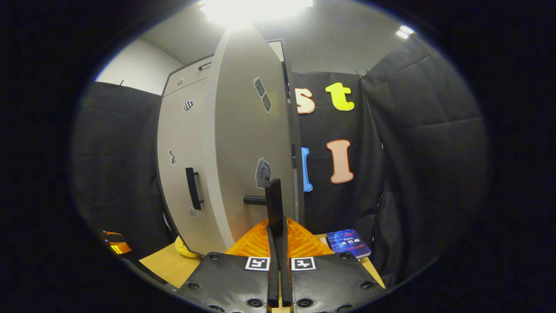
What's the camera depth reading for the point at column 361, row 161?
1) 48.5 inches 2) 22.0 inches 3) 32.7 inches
3)
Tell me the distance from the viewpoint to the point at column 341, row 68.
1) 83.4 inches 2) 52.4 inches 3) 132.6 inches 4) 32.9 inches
4)
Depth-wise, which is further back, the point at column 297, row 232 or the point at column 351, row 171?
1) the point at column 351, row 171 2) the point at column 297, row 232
1)
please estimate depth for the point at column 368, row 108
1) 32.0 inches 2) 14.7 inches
1)
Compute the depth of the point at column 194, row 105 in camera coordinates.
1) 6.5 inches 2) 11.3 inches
2)
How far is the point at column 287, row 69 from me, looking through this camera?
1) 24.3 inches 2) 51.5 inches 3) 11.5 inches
3)
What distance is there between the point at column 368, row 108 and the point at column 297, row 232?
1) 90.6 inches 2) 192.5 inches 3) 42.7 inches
3)
